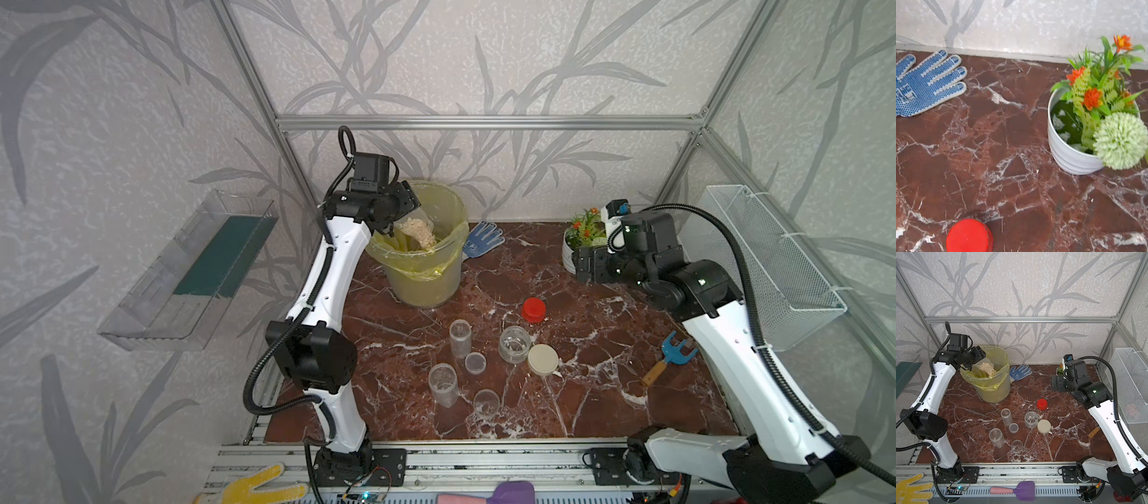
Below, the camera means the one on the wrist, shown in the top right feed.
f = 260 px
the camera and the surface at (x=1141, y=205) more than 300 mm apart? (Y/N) Y
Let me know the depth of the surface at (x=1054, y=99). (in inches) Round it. It's roughly 16 in from the lens.
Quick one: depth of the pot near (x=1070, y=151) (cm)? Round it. About 37 cm.
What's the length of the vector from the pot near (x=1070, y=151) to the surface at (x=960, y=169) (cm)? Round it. I get 21 cm.
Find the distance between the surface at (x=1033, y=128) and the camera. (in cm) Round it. The depth is 51 cm.
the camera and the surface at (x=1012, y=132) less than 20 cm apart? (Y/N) N
